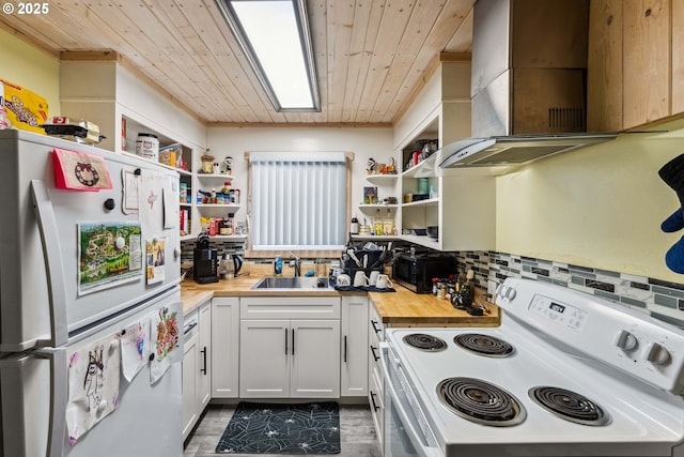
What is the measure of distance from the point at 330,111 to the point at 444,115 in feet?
3.87

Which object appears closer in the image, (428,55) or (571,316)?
(571,316)

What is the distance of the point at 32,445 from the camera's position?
0.73 m

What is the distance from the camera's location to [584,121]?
1.14 meters

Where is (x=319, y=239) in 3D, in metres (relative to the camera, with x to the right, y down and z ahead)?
(-0.23, 0.11, 3.03)

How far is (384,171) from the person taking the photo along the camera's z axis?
289 centimetres

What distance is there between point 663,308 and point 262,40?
198 centimetres

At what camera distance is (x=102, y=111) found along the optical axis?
1.75 meters

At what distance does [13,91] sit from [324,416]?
259cm

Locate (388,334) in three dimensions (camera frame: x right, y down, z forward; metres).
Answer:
(0.22, 0.51, 1.44)

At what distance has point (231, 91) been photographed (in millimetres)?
2270

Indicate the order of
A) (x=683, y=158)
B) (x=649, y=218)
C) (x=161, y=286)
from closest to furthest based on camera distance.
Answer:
(x=683, y=158) → (x=649, y=218) → (x=161, y=286)

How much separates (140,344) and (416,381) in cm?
98

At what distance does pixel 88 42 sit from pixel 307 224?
1.99 metres

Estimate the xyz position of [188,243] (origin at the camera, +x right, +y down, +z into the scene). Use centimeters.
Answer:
(-150, 15, 293)

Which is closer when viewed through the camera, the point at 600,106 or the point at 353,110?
the point at 600,106

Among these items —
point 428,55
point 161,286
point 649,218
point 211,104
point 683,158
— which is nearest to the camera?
point 683,158

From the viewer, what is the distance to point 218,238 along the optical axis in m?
2.85

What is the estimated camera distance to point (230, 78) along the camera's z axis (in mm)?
2061

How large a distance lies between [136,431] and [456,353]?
4.07 feet

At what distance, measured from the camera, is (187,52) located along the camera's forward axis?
175 cm

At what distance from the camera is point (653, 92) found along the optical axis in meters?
0.83

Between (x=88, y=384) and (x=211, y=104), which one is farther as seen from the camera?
(x=211, y=104)
